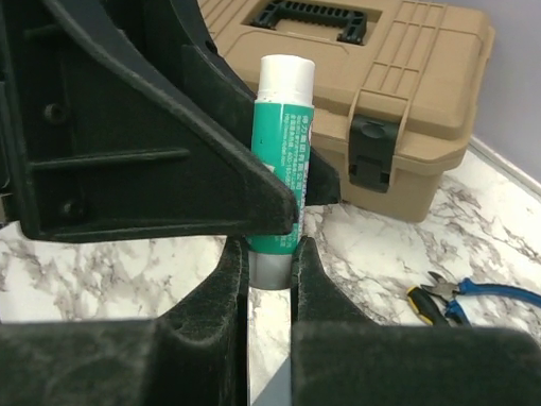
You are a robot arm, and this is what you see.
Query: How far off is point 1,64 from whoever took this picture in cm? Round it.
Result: 13
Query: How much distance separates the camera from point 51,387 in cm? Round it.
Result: 3
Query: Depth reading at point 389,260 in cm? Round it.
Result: 56
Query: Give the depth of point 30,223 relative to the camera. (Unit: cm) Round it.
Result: 13
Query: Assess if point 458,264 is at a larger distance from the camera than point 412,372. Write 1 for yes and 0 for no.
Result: 1
